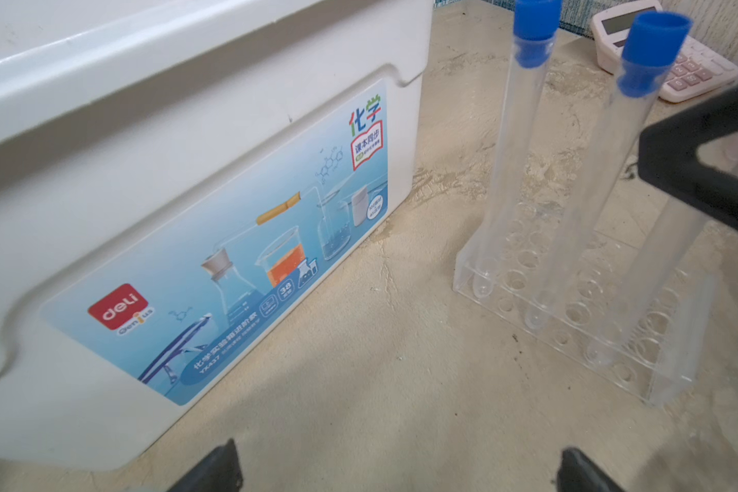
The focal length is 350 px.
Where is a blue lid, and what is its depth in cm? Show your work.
Location: (658, 31)
Edges: (630, 29), (680, 47)
Size in pixels = sqrt((680 - 630)^2 + (47 - 29)^2) = 53 px
Real size: about 1.5 cm
Distance from the camera = focal length * real size / size in pixels = 350 * 1.5 / 53 = 9.9 cm
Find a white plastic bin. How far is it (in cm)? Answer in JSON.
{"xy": [126, 155], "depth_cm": 10.9}
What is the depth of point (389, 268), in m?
0.262
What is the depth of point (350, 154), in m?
0.202
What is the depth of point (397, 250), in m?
0.272
